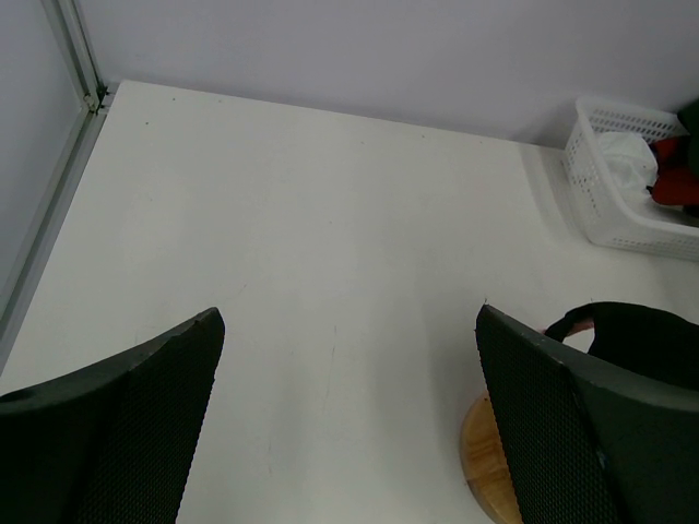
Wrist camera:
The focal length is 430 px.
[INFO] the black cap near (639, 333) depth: 312 mm.
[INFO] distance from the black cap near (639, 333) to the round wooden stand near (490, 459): 197 mm.
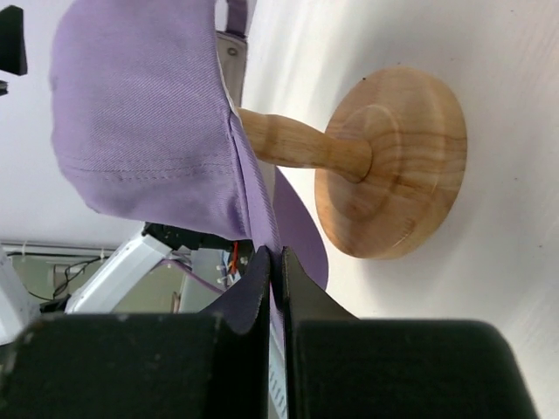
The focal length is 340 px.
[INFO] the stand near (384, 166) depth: 259 mm.
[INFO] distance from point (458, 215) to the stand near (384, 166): 65 mm.
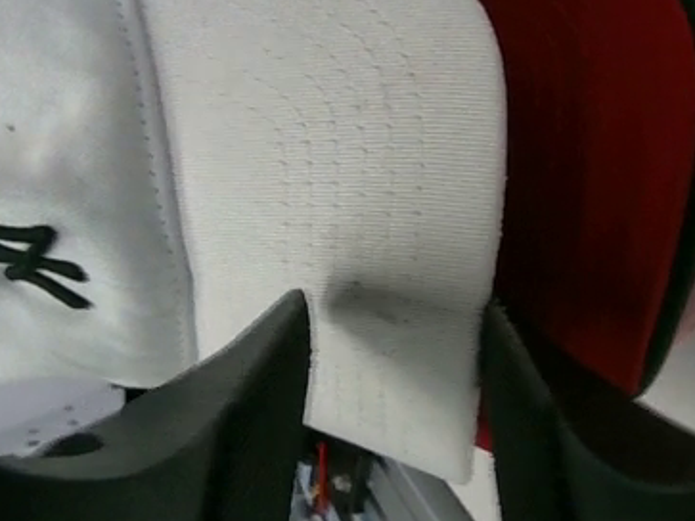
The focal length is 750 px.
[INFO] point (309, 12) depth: 155 mm.
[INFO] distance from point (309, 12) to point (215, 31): 21 mm.
